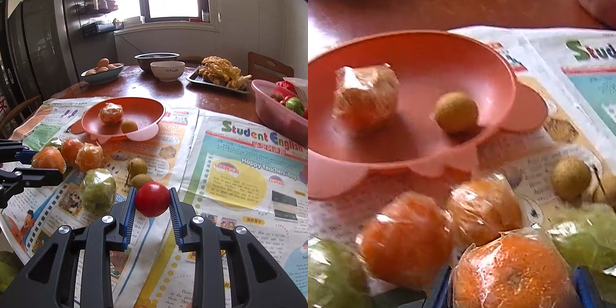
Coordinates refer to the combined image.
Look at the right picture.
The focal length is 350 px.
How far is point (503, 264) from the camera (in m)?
0.099
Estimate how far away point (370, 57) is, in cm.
22.9
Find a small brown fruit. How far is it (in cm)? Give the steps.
Pixel: (457, 111)
Endpoints: (433, 116), (478, 110)
Span in pixels = sqrt((478 - 433)^2 + (116 - 110)^2) = 45 px
Real span ≈ 2.8 cm
Depth = focal length * real span / span in pixels = 350 * 2.8 / 45 = 21.8 cm
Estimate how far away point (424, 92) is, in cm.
23.6
